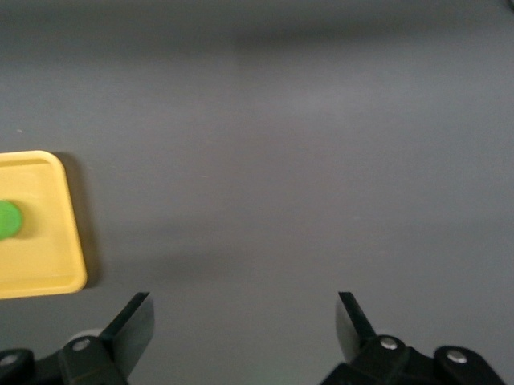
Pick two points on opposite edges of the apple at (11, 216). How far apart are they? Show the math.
Real size ≈ 6.0 cm
Edges: (11, 203), (11, 237)
Size in pixels = 237 - 203 = 34 px
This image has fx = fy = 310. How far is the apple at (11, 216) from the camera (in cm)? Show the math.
Depth = focal length · real size / size in pixels = 310 · 6.0 / 34 = 54.7 cm
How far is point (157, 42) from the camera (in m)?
0.513
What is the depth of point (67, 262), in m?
0.585
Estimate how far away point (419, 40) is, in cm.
52.0
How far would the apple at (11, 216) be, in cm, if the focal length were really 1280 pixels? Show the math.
Depth = focal length · real size / size in pixels = 1280 · 6.0 / 34 = 225.9 cm
